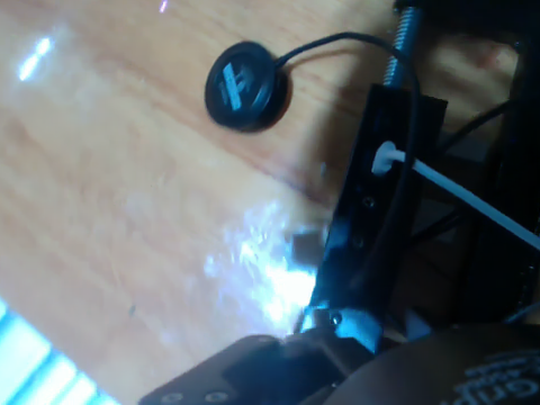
> What's the distance to the surface at (368, 344) from the camera position? Round it. Reply in plain English.
Maybe 0.27 meters.
> Tell me the distance from the viewpoint to the surface at (212, 119). Round it. Reply in plain English.
0.37 meters.
> Estimate depth: the surface at (293, 330). Round it. Reply in plain English.
Roughly 0.36 meters from the viewpoint.
